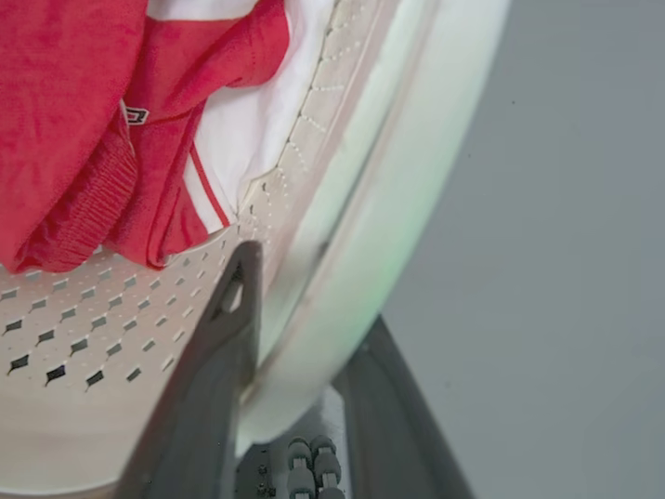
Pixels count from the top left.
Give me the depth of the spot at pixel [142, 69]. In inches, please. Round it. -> 7 inches.
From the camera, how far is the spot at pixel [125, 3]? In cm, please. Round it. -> It's about 17 centimetres away.
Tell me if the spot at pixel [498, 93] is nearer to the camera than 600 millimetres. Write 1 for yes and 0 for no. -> 1
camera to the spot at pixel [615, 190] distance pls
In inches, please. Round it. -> That's 18 inches.
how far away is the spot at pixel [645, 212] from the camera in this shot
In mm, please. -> Roughly 454 millimetres from the viewpoint.
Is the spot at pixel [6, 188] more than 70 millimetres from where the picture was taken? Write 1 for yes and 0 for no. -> 1
